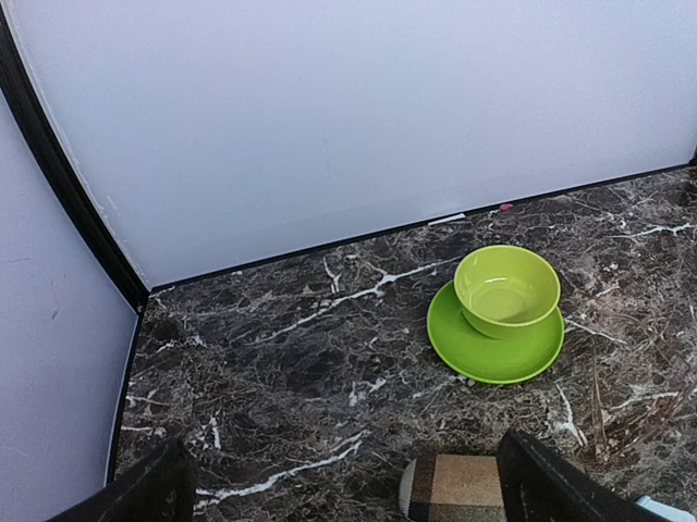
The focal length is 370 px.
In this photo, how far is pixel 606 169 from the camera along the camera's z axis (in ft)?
1.807

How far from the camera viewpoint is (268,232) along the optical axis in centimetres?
53.6

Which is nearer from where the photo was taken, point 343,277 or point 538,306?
point 538,306

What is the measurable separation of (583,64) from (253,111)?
1.580 ft

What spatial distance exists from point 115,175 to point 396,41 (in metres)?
0.401

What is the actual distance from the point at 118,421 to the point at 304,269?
321 mm

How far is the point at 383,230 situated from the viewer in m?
0.565

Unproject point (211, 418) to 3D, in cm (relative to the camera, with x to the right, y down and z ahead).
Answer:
(-13.7, 16.8, 36.3)

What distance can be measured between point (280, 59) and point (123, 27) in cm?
19.3

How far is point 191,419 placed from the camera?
0.364 metres

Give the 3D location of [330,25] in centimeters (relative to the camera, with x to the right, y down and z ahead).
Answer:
(-1.0, -26.9, 36.6)

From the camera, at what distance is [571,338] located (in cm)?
34.9

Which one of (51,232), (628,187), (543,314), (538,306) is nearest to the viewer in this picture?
(543,314)

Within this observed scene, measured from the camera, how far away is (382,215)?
1.801 ft

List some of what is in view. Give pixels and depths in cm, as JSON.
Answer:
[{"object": "green bowl", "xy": [506, 288], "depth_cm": 39.8}, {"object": "striped case", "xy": [457, 487], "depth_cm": 24.0}]

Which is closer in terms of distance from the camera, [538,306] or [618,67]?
[538,306]

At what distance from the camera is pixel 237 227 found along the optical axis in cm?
52.3

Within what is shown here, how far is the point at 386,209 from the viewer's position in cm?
54.3
